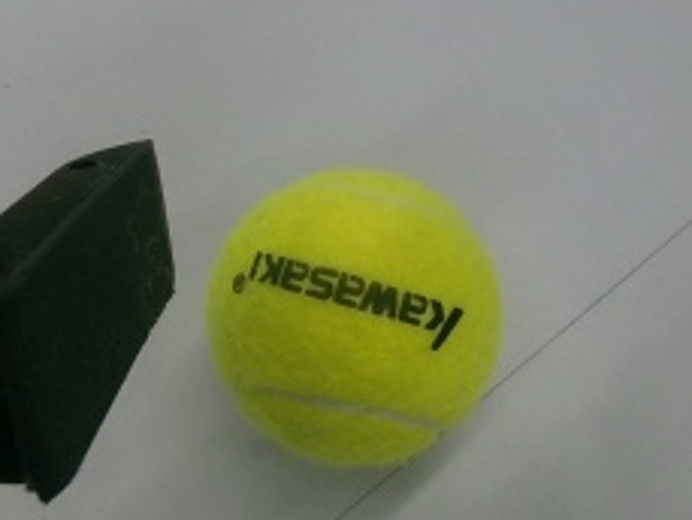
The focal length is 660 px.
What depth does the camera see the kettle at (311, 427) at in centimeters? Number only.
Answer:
Kettle not found.
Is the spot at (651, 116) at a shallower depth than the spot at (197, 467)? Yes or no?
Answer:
No.
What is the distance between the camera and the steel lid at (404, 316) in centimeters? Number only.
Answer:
Not visible.
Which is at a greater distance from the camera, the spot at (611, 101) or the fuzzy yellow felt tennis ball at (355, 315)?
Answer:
spot at (611, 101)
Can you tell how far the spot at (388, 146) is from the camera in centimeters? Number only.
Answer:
20.3
